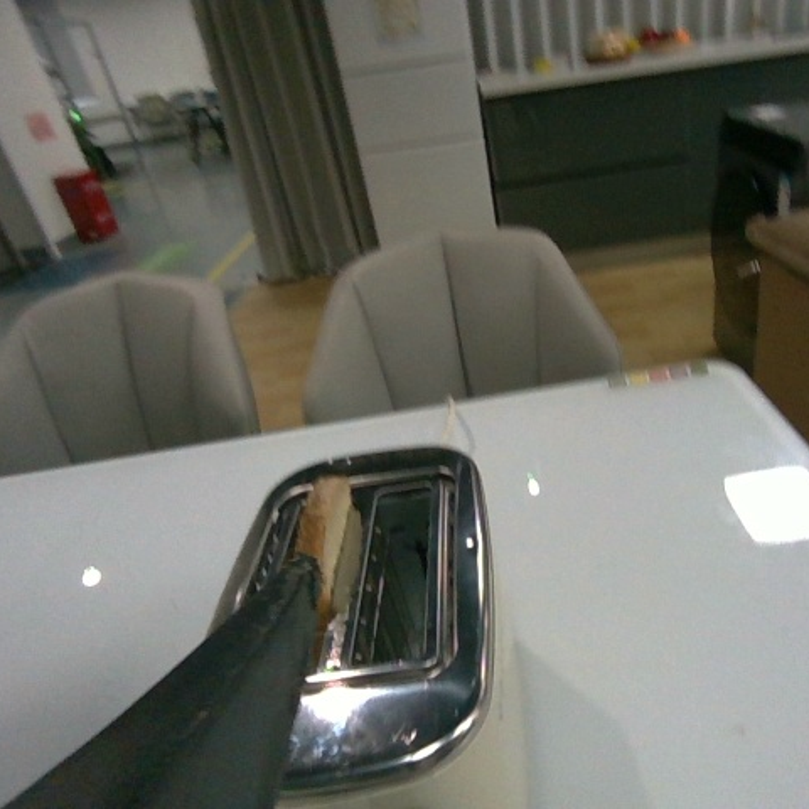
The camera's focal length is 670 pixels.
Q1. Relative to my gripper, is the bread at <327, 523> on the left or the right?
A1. left

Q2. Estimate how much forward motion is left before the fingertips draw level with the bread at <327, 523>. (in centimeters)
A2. 21.3 cm

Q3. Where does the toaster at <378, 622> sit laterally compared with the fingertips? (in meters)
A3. 0.076 m to the left

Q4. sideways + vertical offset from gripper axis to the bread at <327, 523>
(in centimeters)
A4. 10.2 cm to the left / 16.8 cm down

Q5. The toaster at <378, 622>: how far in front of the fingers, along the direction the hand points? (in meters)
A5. 0.191 m

